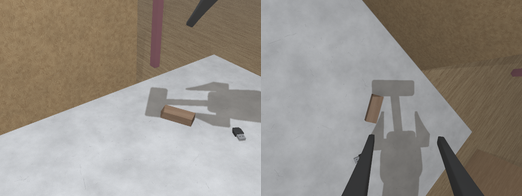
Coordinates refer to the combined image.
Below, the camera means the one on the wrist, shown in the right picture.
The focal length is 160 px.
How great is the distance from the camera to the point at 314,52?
0.318 m

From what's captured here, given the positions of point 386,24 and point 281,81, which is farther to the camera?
point 386,24

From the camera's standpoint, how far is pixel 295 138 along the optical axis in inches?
12.50

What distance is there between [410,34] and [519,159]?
195.0cm

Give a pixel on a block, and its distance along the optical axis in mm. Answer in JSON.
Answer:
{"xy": [374, 108], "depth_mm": 352}

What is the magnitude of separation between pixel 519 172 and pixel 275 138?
1.584 m

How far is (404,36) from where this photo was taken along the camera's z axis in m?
1.037

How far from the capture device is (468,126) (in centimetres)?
156.2

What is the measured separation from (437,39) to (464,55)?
161 mm

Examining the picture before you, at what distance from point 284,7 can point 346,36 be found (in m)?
0.114

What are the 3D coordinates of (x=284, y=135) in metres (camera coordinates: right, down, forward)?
(-0.204, 0.072, 0.310)

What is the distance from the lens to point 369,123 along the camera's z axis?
1.206 ft

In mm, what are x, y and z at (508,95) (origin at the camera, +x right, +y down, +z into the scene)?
(1235, -28, 1725)

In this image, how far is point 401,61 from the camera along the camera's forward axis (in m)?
0.384

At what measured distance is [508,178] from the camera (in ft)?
4.129

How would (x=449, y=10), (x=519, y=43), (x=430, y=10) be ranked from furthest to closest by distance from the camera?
(x=430, y=10), (x=449, y=10), (x=519, y=43)

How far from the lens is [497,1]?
0.510 metres

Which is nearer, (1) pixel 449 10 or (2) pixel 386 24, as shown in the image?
(1) pixel 449 10
